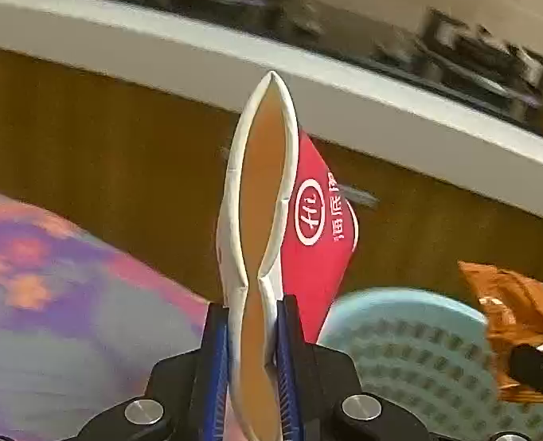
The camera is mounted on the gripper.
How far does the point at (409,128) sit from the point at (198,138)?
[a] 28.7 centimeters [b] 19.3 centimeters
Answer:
[b]
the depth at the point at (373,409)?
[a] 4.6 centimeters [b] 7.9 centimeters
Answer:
[b]
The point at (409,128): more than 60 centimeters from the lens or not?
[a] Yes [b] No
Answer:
[b]
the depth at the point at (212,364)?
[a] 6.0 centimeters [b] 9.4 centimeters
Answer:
[b]
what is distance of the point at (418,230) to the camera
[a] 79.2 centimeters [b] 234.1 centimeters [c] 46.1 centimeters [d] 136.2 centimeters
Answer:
[c]
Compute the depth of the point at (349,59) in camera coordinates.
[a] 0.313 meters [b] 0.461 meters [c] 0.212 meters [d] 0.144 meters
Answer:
[b]
